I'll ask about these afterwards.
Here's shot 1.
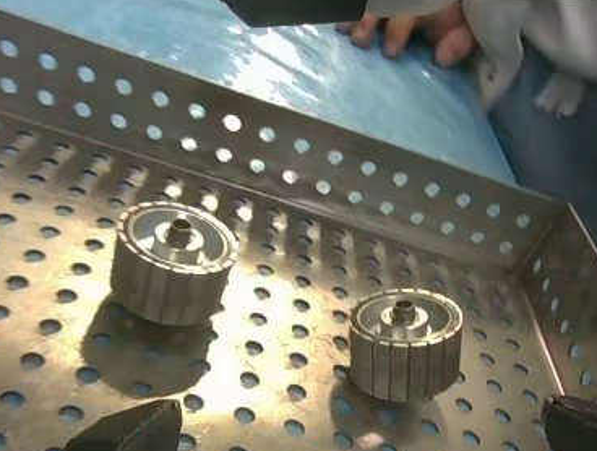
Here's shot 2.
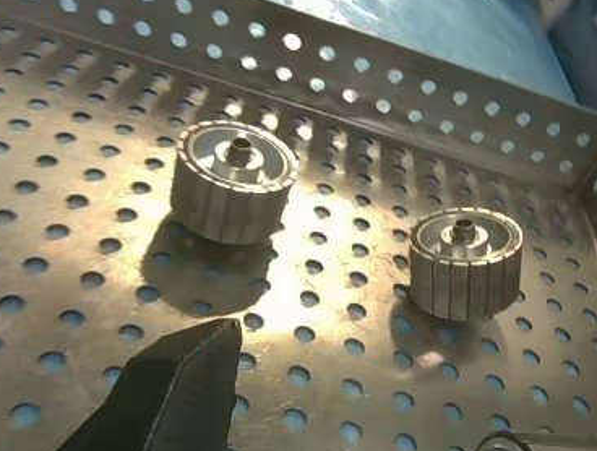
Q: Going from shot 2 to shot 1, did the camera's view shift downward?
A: no
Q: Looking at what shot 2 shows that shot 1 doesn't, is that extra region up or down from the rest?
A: down
